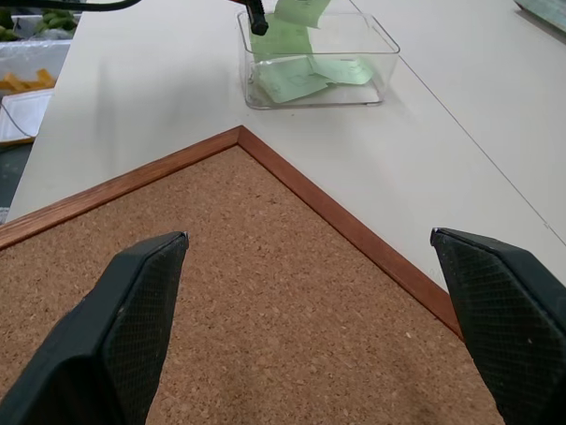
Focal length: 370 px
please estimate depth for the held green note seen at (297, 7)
That's 34 cm.

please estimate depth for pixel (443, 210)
That's 28 cm.

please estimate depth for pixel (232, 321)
That's 19 cm.

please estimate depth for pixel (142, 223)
That's 23 cm.

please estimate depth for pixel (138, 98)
That's 34 cm.

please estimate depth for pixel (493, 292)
That's 8 cm.

